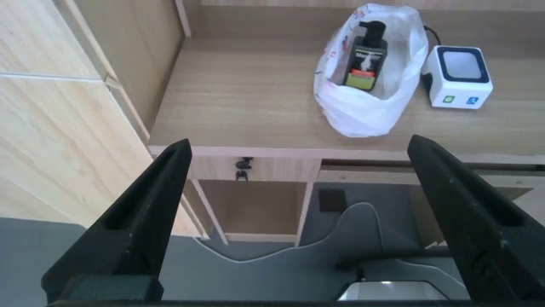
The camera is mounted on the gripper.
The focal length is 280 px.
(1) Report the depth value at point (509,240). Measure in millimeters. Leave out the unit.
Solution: 73
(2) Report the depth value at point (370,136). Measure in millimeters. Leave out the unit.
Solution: 494
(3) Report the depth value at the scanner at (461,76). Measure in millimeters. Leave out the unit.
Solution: 502
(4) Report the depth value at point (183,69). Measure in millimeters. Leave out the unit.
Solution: 591
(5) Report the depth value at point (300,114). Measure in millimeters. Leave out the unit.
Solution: 522
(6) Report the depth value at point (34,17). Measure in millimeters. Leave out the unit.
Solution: 343
